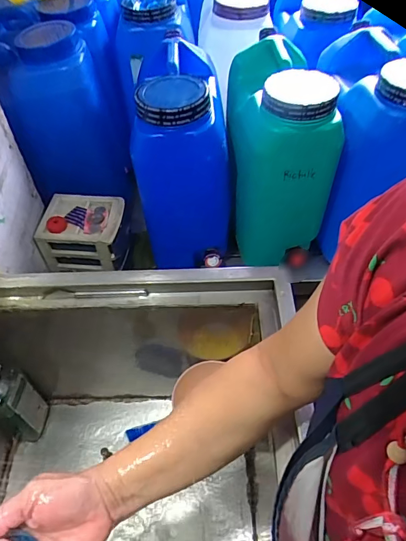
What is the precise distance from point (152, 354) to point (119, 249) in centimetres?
30.2

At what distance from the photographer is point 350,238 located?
1.047 ft

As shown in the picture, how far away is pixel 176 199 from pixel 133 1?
46.9 cm

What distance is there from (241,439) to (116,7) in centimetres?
119.3

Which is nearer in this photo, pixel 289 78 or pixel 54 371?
pixel 289 78

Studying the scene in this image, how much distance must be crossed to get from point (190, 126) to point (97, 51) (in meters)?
0.420

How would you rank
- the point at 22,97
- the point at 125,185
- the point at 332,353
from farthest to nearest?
1. the point at 125,185
2. the point at 22,97
3. the point at 332,353

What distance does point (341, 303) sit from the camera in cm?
31.8

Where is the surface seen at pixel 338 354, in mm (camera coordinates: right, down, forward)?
(111, 69, 335)

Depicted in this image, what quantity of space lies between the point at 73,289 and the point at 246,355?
33.2cm

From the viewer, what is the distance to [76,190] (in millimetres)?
1068

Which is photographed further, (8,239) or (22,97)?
(22,97)

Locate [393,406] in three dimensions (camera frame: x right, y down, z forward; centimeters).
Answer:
(12.0, 8.5, 25.7)

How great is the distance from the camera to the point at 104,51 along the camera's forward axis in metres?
0.934

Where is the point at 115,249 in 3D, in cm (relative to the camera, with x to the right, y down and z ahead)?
(-18.2, -4.4, 84.7)

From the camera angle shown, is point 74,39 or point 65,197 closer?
point 74,39

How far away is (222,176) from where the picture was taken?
0.751m

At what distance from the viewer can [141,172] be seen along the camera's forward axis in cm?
71.1

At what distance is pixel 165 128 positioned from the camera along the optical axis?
0.645 metres

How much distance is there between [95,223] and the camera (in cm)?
86.3

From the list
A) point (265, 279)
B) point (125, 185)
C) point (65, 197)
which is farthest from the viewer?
point (125, 185)

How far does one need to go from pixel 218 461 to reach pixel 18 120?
0.773m

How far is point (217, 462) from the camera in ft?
1.338
